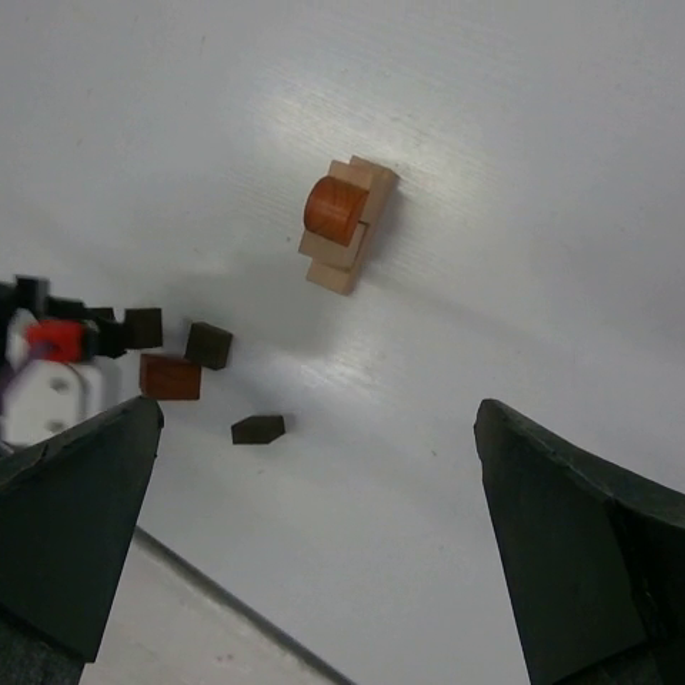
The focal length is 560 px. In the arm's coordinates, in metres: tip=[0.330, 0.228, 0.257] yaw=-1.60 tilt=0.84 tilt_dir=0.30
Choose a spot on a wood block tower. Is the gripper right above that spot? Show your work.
Wood block tower: at (344, 224)
Spot straight below the gripper: (454, 335)
Gap right in the picture ≈ -0.057 m
Gap up in the picture ≈ 0.069 m
Picture right, in the arm's axes = (cos(yaw), sin(yaw)) = (cos(-1.60), sin(-1.60)) = (-0.029, -1.000)
Picture up, in the arm's axes = (-sin(yaw), cos(yaw)) = (1.000, -0.029)
Move = gap right * picture right + gap up * picture up = -0.057 * (-0.029, -1.000) + 0.069 * (1.000, -0.029) = (0.071, 0.055) m
Goal = tip + move = (0.330, 0.228) + (0.071, 0.055) = (0.401, 0.283) m
Length of the move = sqrt(0.071^2 + 0.055^2) = 0.090 m
Lined up (within 0.02 m)? 0.090 >= 0.02, so no
